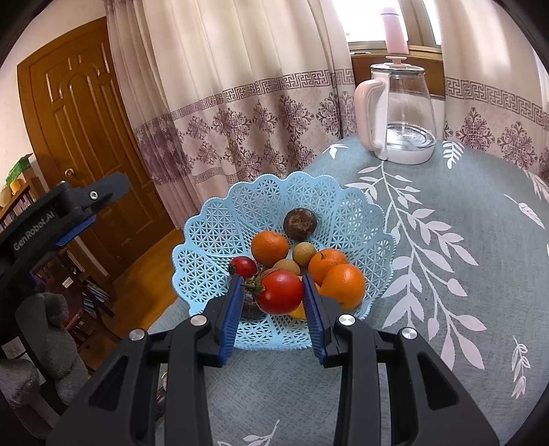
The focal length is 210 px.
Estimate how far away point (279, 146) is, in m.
0.71
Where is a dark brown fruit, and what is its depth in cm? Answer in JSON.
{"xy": [299, 219], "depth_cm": 24.6}
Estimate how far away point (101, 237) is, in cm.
127.1
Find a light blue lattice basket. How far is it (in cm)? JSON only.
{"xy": [213, 223], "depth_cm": 25.3}
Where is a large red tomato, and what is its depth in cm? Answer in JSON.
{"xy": [280, 292], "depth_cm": 10.7}
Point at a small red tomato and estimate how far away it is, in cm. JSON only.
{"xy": [244, 267], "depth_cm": 21.1}
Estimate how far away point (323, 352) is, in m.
0.07
